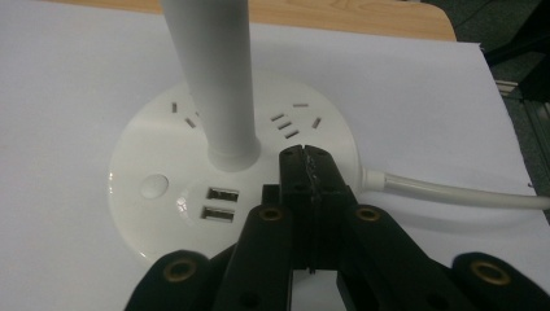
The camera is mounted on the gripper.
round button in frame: yes
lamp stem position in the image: (x=214, y=78)
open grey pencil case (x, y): not visible
